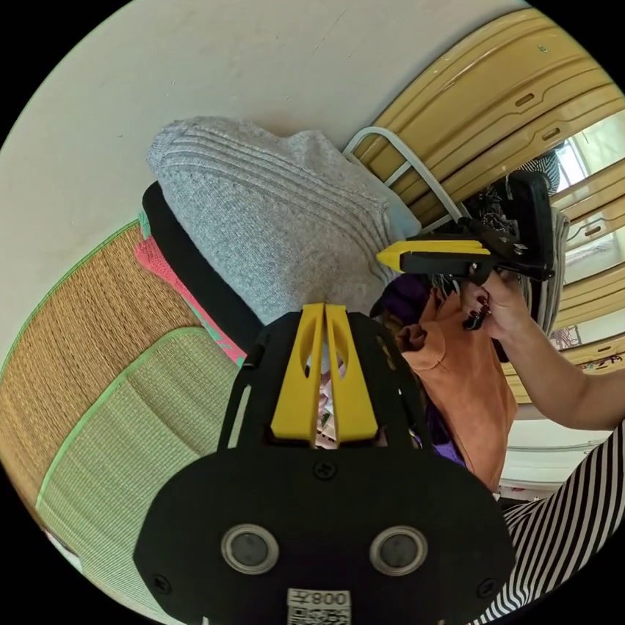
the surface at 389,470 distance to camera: 4.5 cm
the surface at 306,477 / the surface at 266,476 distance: 1.1 cm
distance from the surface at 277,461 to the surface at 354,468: 2.2 cm
